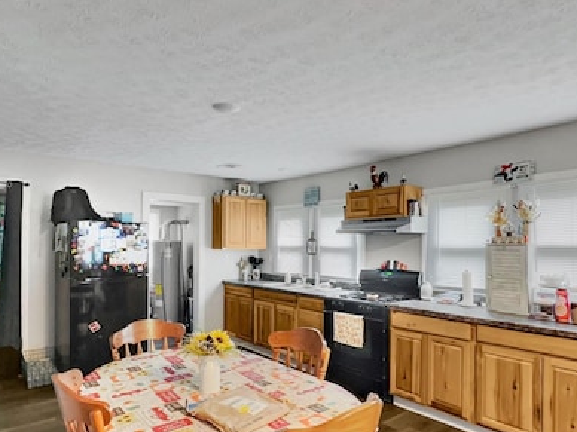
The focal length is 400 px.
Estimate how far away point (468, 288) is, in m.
3.502
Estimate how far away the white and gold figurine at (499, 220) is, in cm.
322.9
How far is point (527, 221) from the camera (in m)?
3.162
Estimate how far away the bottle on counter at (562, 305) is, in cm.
281.4
